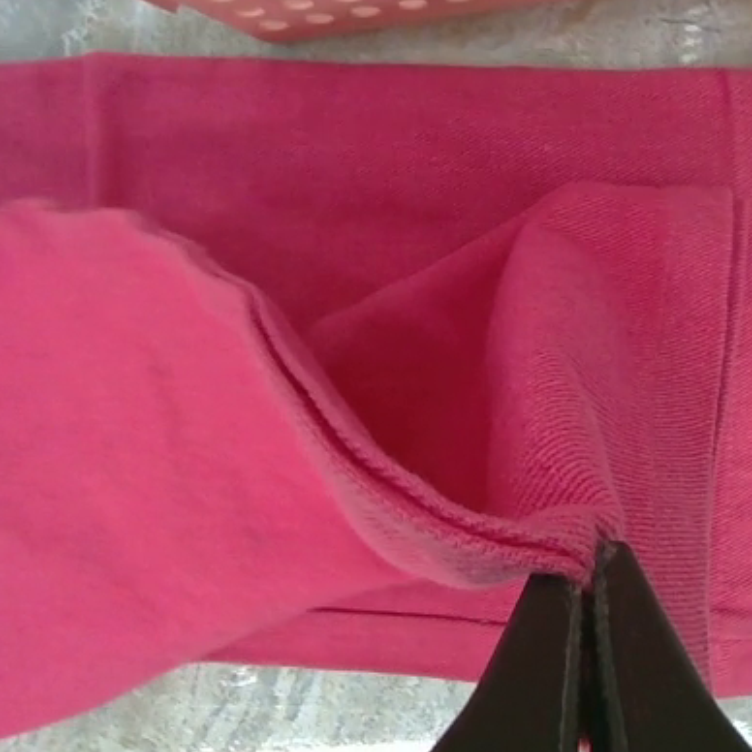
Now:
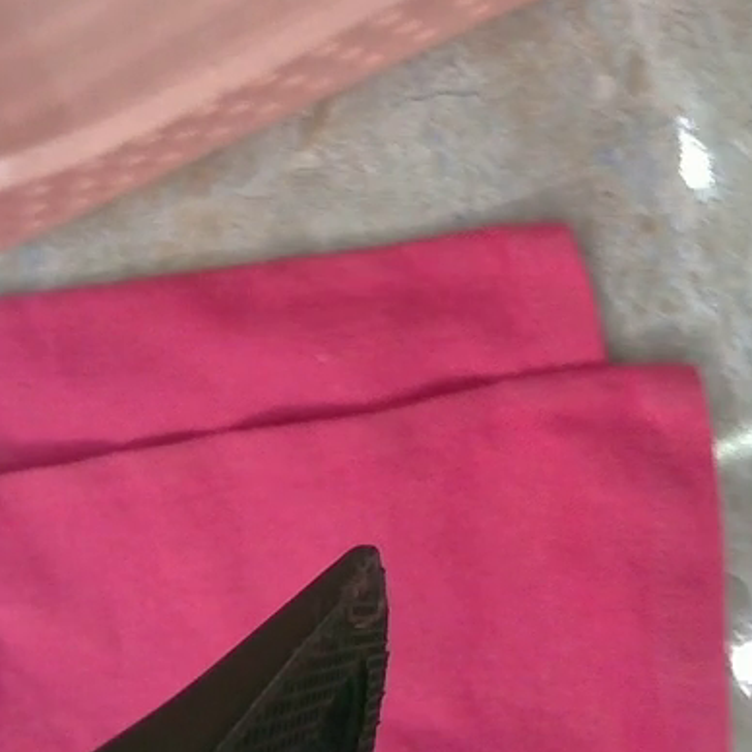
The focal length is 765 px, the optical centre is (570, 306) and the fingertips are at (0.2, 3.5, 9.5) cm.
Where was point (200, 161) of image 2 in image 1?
[466, 19]
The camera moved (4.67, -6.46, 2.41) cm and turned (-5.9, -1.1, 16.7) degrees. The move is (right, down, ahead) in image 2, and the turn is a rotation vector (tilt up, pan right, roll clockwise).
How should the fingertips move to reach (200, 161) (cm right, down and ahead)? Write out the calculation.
Match in image 1: (466, 19)
Lens distortion: small
With the camera's turn undone = (466, 19) rotated by (5.9, 1.1, -16.7) degrees = (384, -30)
Shift in y = -30 − 161 = -191 px
Pixels from centre = -30 − 306 = -336 px
Depth = (focal length × move down − pixels from centre × move ahead) ÷ shift = (765 × (-6.46) − (-336) × 2.41) ÷ (-191) = (-4941.9 − (-809.76)) ÷ (-191) = -4132.14 ÷ (-191) = 21.6 cm
Right of the camera = (x − centre x) × depth ÷ focal length = (200 − 570) × 21.6 ÷ 765 = -10.4 cm
Down from the camera = (y − centre y) × depth ÷ focal length = (161 − 306) × 21.6 ÷ 765 = -4.1 cm
Offset = (right, down, depth) − fingertips = (-10.4, -4.1, 21.6) − (0.2, 3.5, 9.5) = (-10.6, -7.6, 12.1) cm
Between the fingers? no
